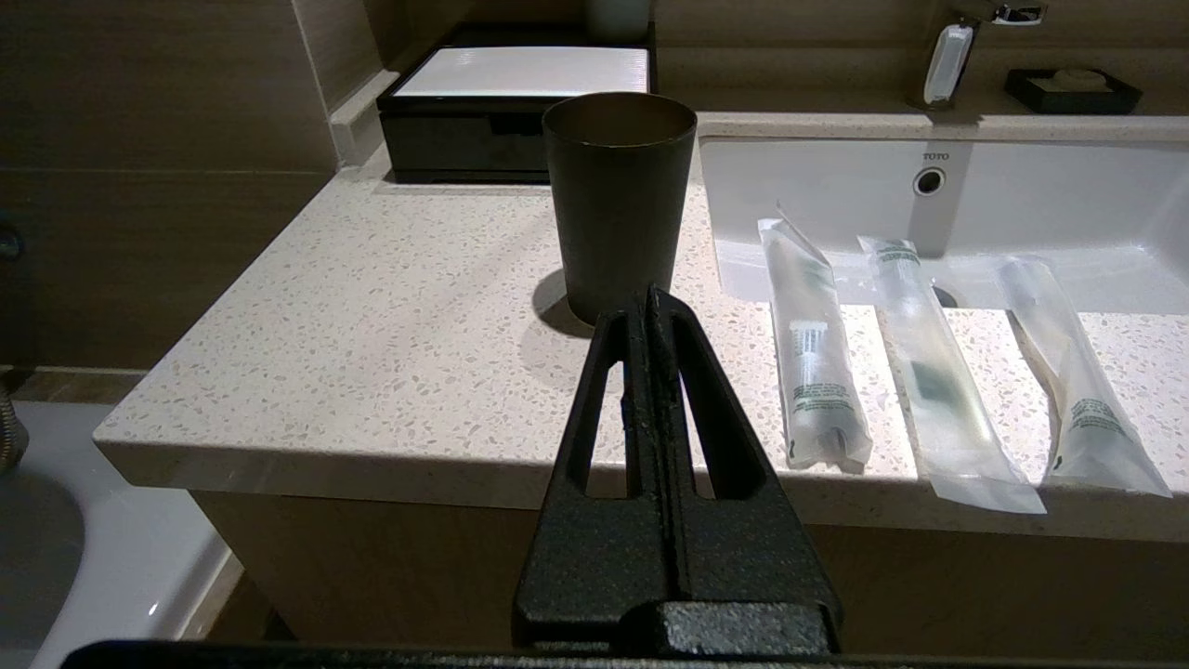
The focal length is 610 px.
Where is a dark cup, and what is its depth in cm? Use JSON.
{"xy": [605, 151], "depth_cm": 28.1}
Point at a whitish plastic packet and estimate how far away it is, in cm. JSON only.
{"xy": [963, 463], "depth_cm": 26.3}
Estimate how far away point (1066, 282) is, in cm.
61.0
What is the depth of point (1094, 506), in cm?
26.0
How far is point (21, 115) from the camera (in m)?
0.54
